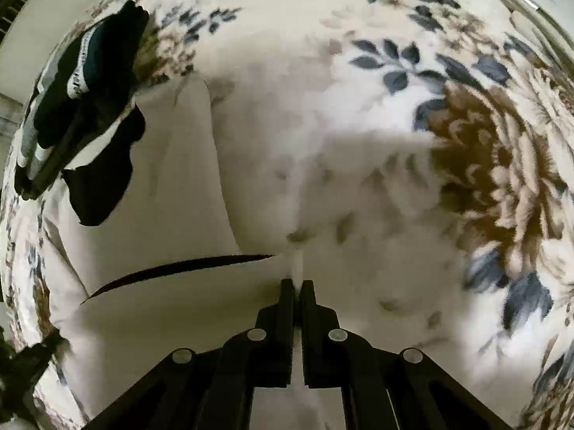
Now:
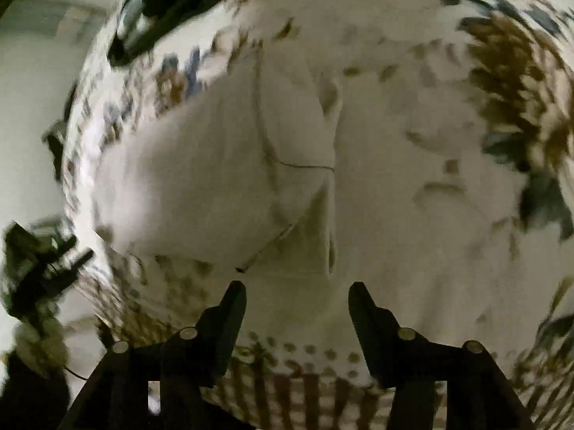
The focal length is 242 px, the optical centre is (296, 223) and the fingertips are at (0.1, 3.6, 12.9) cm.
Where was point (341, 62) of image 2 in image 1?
[281, 223]
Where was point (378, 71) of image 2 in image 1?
[331, 229]
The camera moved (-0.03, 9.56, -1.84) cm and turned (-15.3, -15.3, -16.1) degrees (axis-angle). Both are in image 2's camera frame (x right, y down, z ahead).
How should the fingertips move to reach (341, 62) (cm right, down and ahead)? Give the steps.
Same point in image 1: (281, 223)
Lens distortion: too large to triangulate
Depth ≈ 16.5 cm
Right of the camera ≈ 3.7 cm
Down from the camera ≈ -13.4 cm
Offset = (right, down, depth) - fingertips = (3.7, -13.4, 16.5) - (0.1, 3.6, 12.9) = (3.6, -17.0, 3.6) cm
Between the fingers? no
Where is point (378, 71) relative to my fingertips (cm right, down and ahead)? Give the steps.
Same point in image 1: (331, 229)
Lens distortion: too large to triangulate
Depth ≈ 15.3 cm
Right of the camera ≈ 6.3 cm
Down from the camera ≈ -11.8 cm
Offset = (right, down, depth) - fingertips = (6.3, -11.8, 15.3) - (0.1, 3.6, 12.9) = (6.2, -15.4, 2.4) cm
Between the fingers? no
